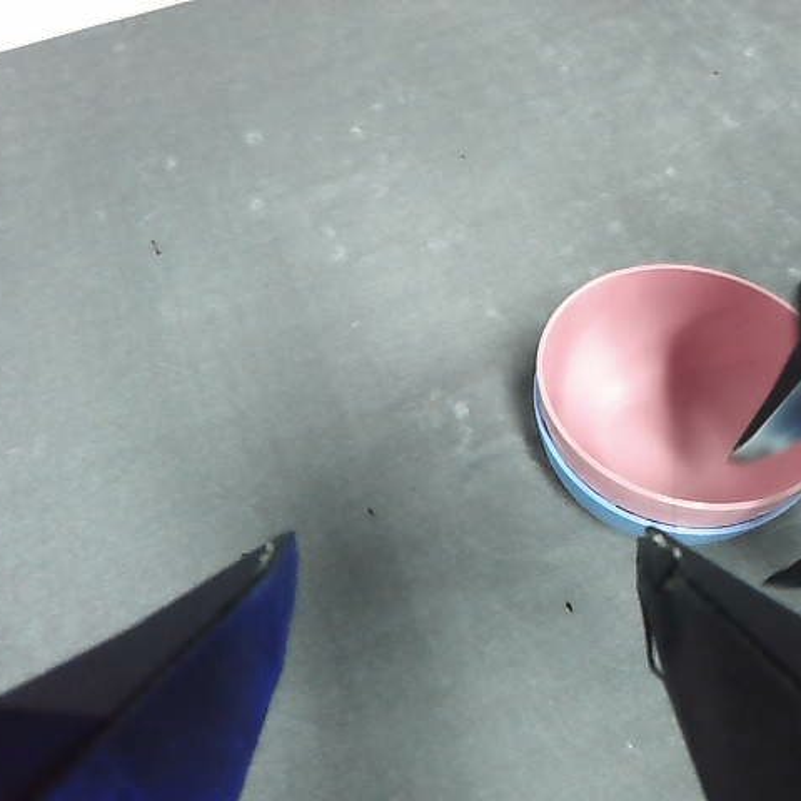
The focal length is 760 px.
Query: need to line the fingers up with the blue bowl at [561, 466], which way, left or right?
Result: right
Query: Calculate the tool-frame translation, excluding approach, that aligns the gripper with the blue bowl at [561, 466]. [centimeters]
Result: right 5 centimeters, down 10 centimeters
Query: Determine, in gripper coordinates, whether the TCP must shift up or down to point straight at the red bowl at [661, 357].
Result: down
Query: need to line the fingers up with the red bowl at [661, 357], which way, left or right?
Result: right
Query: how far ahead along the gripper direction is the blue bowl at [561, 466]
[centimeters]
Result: 24 centimeters
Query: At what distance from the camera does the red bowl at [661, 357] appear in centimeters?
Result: 46 centimeters
